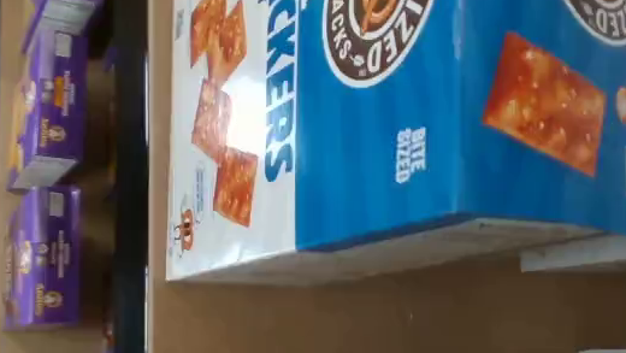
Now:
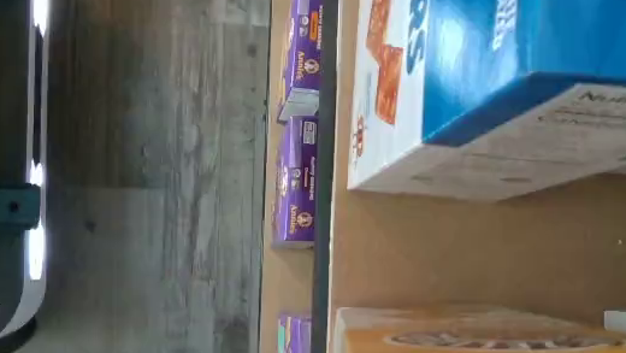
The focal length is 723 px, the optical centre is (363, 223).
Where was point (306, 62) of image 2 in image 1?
[51, 128]
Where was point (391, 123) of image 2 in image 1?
[244, 224]
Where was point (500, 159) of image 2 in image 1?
[354, 259]
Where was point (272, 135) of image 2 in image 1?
[1, 205]
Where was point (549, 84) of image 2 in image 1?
[456, 218]
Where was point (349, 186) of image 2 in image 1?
[168, 277]
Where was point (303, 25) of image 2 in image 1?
[47, 90]
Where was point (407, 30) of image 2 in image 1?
[263, 139]
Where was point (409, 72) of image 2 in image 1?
[271, 180]
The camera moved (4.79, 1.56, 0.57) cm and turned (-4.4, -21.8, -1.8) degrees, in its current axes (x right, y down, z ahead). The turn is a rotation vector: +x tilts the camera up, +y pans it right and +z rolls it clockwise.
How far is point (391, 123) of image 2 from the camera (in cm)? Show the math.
Match in image 1: (244, 224)
Lens distortion: small
Without the rotation = (244, 224) rotated by (4.4, 21.8, 1.8) degrees = (524, 168)
Disparity in x = 524 - 391 = 133 px
Pixels from centre = 524 - 363 = 161 px
Depth = (focal length * move right - pixels from centre * move ahead) / disparity = (723 * 4.79 - 161 * 0.57) / 133 = (3463.17 - 91.77) / 133 = 3371.4 / 133 = 25.3 cm
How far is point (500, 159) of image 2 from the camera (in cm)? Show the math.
Match in image 1: (354, 259)
Lens distortion: small
Without the rotation = (354, 259) rotated by (4.4, 21.8, 1.8) degrees = (641, 208)
Disparity in x = 641 - 500 = 141 px
Pixels from centre = 641 - 363 = 278 px
Depth = (focal length * move right - pixels from centre * move ahead) / disparity = (723 * 4.79 - 278 * 0.57) / 141 = (3463.17 - 158.46) / 141 = 3304.71 / 141 = 23.4 cm
